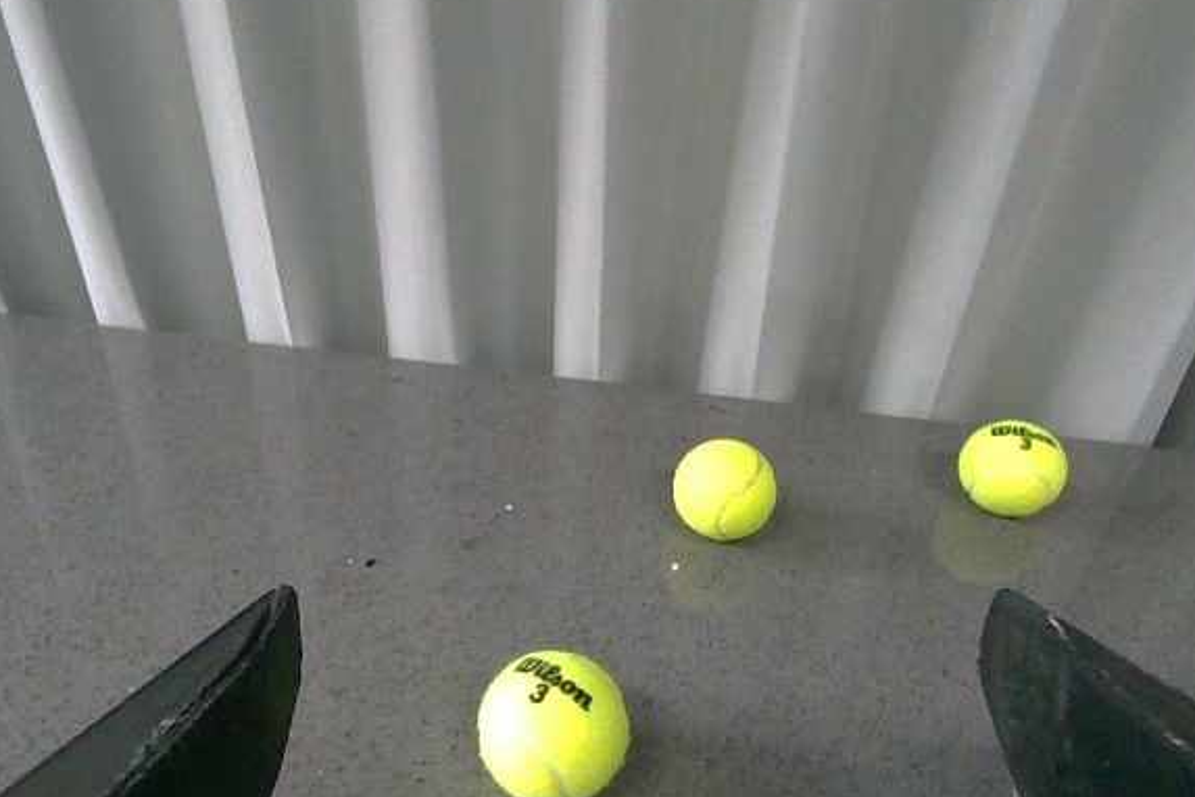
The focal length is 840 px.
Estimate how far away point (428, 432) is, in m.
0.67
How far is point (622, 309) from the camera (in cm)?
71.4
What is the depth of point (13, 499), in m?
0.57
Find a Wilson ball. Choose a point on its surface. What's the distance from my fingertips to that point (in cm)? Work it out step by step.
Where the fingertips would meet: pixel (631, 623), depth ≈ 10.2 cm
Wilson ball: pixel (553, 729), depth ≈ 35.1 cm
Ahead = object depth - fingertip depth = 35.1 - 10.2 = 24.9 cm
Right of the fingertips ≈ -1.1 cm
Down from the fingertips ≈ 9.7 cm
Distance = sqrt(ahead^2 + right^2 + down^2) = sqrt(24.9^2 + (-1.1)^2 + 9.7^2) = 26.7 cm
